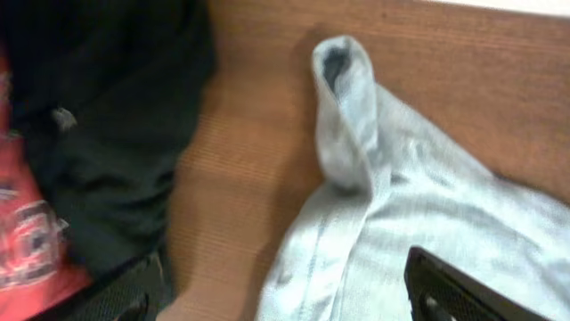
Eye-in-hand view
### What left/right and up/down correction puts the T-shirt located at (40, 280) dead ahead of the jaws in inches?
left by 5.6 inches, down by 2.5 inches

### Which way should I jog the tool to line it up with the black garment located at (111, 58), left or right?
left

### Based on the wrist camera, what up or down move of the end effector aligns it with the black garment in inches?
up by 2.0 inches

